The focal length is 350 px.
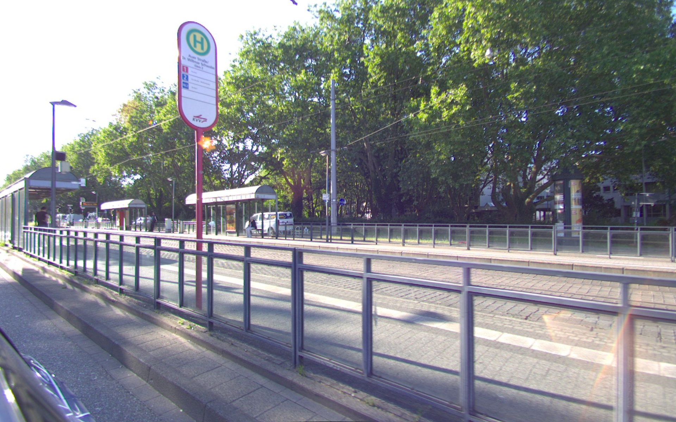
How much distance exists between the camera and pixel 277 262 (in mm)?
12287

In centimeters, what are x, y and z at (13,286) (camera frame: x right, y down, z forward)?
(-716, 168, 788)

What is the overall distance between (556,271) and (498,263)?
1.44m

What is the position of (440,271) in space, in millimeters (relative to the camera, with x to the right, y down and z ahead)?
(3056, 1695, 9966)

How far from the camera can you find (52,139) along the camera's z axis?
9828mm

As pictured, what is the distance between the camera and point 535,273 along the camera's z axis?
9.42m

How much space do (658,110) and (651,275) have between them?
50.8ft

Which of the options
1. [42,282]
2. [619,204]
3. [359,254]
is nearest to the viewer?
[42,282]

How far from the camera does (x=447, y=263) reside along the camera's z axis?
11093mm

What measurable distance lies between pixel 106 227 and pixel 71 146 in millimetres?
45750

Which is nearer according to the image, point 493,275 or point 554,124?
point 493,275

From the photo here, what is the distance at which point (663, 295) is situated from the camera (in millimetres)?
6810

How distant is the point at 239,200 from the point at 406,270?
1319 cm

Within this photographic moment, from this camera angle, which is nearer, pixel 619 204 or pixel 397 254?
pixel 397 254

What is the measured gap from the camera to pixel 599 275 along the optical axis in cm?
857

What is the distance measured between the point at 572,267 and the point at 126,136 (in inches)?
2027

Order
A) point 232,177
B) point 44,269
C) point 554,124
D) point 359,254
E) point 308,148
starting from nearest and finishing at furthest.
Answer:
1. point 44,269
2. point 359,254
3. point 554,124
4. point 308,148
5. point 232,177

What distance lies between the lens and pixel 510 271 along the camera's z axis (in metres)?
9.73

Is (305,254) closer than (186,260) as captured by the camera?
No

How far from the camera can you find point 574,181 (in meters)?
21.4

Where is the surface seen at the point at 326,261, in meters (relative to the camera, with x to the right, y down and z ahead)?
(-0.24, 1.80, 12.62)

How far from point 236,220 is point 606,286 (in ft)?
66.9

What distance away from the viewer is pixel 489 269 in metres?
10.1
